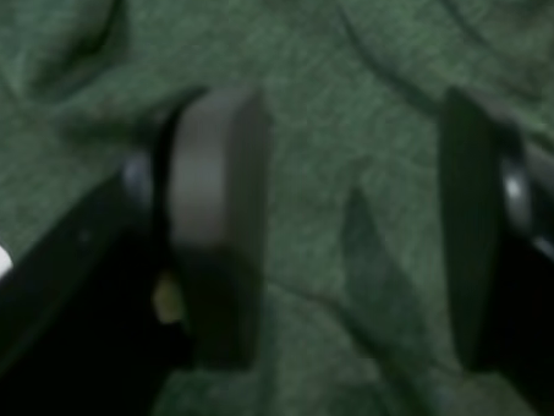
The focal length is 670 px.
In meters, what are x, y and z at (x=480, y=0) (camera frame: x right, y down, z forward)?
(0.055, -0.056, 0.172)

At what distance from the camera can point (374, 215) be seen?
7.34 inches

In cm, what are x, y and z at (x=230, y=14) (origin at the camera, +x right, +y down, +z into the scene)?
(-1.3, -5.8, 20.1)

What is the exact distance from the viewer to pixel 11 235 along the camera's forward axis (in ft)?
0.686

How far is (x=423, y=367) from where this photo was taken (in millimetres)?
179

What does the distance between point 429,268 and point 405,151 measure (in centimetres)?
3.3

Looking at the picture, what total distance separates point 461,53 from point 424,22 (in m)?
0.014

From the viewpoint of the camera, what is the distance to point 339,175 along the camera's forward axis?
0.623ft

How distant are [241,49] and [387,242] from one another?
0.071 m

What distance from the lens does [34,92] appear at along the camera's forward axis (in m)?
0.205

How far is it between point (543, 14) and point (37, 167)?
5.93 inches

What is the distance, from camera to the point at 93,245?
83 millimetres

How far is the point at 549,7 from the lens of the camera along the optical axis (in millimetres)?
172

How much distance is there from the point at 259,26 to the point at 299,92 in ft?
0.077

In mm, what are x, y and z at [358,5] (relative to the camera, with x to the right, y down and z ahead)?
(24, -57, 186)

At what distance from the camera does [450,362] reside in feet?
0.585

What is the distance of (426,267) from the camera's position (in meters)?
0.182

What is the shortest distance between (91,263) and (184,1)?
0.469 feet
